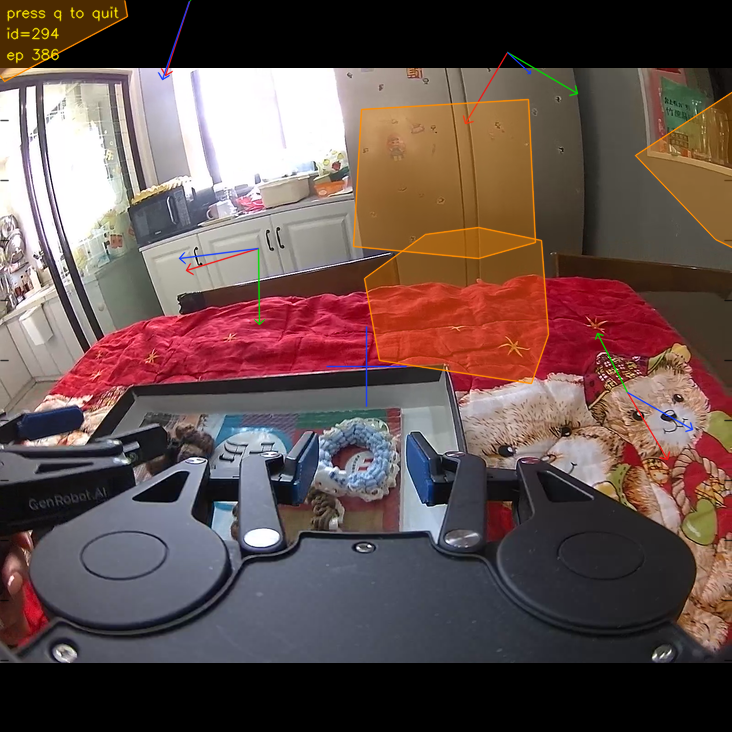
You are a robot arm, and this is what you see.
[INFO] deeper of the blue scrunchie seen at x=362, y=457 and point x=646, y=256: Point x=646, y=256.
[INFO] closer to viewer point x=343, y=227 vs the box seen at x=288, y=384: The box seen at x=288, y=384.
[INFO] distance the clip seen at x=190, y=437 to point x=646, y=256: 129 cm.
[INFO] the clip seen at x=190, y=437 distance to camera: 24 cm.
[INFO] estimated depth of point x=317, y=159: 169 cm.
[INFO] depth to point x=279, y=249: 166 cm.
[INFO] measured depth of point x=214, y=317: 51 cm.
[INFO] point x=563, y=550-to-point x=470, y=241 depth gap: 116 cm.
